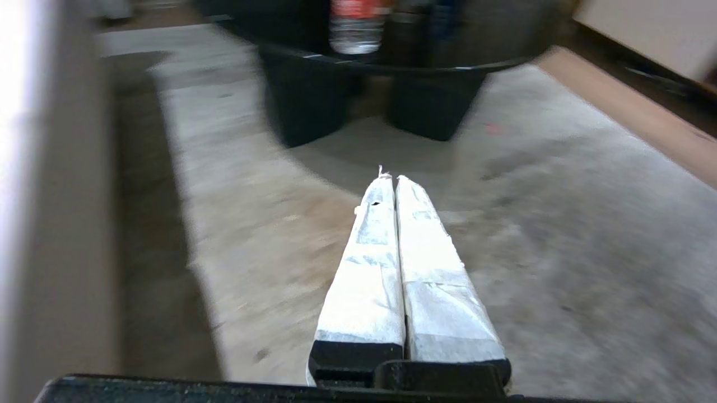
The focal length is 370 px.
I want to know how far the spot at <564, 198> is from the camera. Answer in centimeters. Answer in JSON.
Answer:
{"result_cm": 105}
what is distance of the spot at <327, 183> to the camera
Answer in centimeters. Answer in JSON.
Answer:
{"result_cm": 99}
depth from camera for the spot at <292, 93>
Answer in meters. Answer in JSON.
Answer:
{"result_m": 0.95}
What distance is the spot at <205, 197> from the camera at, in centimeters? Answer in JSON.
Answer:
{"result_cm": 93}
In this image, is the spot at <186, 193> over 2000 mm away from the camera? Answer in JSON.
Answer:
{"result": false}
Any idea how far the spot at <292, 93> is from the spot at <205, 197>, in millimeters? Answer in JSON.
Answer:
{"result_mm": 351}
